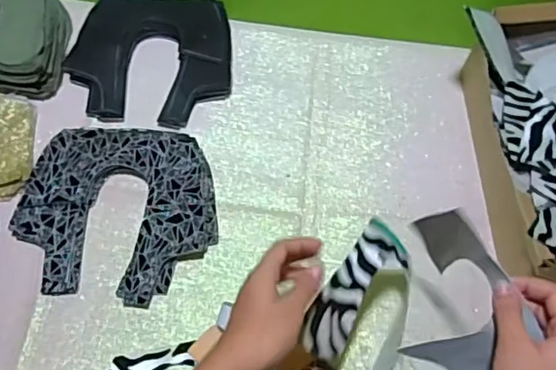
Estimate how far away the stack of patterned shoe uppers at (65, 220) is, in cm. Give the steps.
Opposite edges: (9, 224), (218, 222)
Physical size ≈ 22.1 cm
Size in pixels = √((218 − 9)² + (224 − 222)²) = 209 px
Focal length ≈ 570 px
Depth = focal length × physical size / size in pixels = 570 × 22.1 / 209 = 60.3 cm
